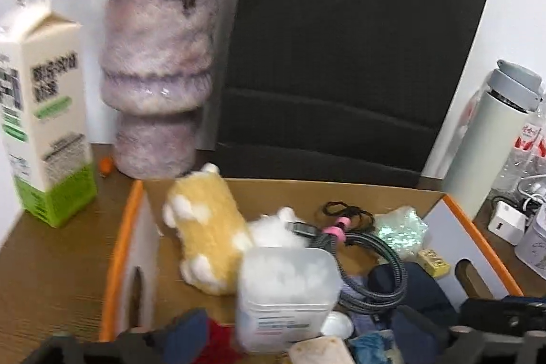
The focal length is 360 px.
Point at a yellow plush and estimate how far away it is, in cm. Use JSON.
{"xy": [209, 233], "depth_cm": 26.7}
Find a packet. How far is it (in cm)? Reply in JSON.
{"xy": [375, 362], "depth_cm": 23.9}
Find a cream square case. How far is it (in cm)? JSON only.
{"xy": [320, 362], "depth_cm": 23.3}
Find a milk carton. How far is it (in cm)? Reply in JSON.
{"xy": [43, 114], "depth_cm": 24.4}
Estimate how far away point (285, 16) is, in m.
0.305
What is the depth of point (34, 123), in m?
0.237
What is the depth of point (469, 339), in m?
0.090
